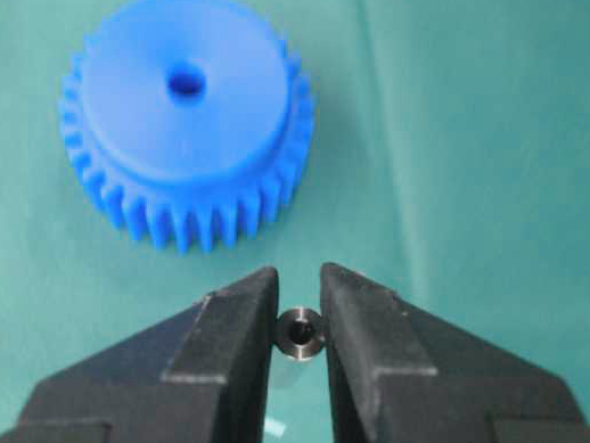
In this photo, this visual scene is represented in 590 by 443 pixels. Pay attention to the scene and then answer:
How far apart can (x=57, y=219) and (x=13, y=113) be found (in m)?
0.05

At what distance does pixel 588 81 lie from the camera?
1.043ft

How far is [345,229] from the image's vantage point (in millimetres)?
285

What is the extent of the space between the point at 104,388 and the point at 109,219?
19.1cm

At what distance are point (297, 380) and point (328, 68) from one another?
0.422 feet

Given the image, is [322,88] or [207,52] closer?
[207,52]

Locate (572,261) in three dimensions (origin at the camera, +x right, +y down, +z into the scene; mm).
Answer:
(109, 16, 289)

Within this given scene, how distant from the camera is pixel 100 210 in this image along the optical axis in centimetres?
27.1

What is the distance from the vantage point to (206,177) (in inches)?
9.61

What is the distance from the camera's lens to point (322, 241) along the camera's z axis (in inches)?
11.14

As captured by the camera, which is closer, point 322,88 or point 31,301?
point 31,301

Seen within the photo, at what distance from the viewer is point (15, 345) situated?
259mm

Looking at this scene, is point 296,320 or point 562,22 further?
point 562,22

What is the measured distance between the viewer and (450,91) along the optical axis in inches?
12.20

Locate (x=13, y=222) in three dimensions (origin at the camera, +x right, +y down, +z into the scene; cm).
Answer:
(-10.4, 0.0, 27.4)

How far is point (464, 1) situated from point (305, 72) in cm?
7.9

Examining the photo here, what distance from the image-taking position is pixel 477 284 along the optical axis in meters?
0.28
